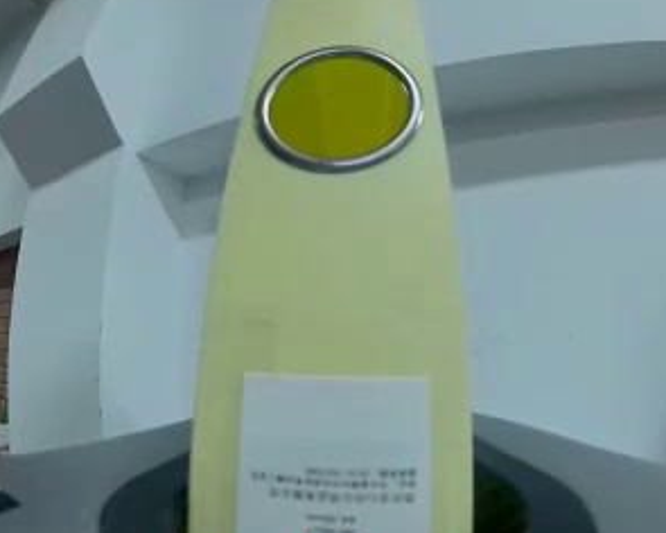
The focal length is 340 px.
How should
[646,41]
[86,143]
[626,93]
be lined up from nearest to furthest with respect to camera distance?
[646,41], [626,93], [86,143]

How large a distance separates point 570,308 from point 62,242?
99.3cm

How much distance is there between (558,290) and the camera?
1.653ft

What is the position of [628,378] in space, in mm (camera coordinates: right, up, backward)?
(479, -195, -439)

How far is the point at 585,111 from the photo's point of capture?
0.531m

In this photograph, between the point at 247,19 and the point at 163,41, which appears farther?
the point at 163,41

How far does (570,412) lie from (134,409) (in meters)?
0.760

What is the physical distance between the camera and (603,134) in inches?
20.24

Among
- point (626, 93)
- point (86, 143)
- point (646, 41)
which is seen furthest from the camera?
point (86, 143)

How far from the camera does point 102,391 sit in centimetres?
52.5

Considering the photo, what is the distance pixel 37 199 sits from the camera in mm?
714

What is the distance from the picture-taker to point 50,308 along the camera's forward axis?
607 millimetres

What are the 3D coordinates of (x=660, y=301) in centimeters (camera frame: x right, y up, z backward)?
(55.4, -7.3, -44.0)

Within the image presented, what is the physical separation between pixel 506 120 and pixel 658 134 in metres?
0.321

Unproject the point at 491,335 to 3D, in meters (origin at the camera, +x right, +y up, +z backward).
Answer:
(0.259, -0.117, -0.527)

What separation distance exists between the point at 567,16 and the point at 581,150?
0.803ft

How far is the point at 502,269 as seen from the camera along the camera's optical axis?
0.540 metres

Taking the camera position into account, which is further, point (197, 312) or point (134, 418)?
point (197, 312)

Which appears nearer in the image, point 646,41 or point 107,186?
point 646,41

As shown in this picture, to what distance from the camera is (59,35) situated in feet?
1.937

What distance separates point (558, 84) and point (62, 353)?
1.074m

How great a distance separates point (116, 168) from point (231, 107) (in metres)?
0.276

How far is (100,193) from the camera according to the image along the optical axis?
24.43 inches
